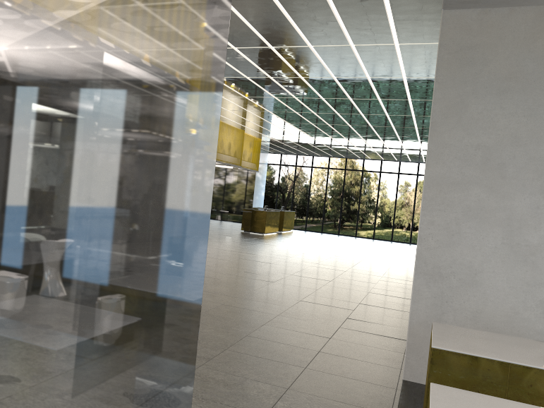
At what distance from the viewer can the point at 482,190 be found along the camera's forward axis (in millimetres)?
9548

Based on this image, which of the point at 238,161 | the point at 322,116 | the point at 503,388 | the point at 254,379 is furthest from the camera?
the point at 238,161

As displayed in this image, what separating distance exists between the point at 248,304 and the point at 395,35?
6.41m

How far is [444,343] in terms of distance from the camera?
691 cm

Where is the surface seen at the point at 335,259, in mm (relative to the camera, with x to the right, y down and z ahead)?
(2563, 2396, 28173)

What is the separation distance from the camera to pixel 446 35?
9666 millimetres

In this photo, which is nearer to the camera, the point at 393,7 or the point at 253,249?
the point at 393,7

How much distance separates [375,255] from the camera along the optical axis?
33.4 m

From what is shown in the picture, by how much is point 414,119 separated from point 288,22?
14.3 metres

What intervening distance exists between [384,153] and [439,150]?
109 ft

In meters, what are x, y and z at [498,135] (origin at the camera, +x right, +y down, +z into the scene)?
(2.96, -0.94, 9.51)

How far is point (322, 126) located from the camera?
29501 mm

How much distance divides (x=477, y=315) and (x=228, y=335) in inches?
145

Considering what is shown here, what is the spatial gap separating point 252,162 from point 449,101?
27934 millimetres

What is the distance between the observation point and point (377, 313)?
1528cm

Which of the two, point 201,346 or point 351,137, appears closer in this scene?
point 201,346

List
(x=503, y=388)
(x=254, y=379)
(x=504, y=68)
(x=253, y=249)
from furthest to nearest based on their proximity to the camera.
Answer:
(x=253, y=249)
(x=504, y=68)
(x=254, y=379)
(x=503, y=388)

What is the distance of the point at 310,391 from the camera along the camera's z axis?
328 inches

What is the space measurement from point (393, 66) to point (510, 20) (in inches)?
264

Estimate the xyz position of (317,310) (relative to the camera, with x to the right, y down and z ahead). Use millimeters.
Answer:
(924, 2397, 14469)

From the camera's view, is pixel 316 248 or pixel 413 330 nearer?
pixel 413 330

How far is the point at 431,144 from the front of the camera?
9697 millimetres

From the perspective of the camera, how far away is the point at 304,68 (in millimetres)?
16713
